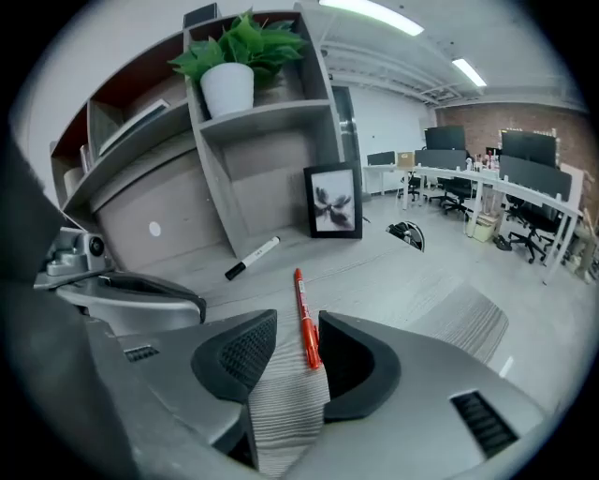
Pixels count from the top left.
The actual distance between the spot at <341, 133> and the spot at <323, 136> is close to 6 cm.
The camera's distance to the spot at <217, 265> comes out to 28 cm.
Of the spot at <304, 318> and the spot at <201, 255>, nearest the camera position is the spot at <304, 318>.
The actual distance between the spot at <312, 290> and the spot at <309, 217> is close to 17 cm.
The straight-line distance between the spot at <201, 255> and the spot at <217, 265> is 11 cm.
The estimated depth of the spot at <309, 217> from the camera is 31 cm.
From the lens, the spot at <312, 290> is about 18 cm away.
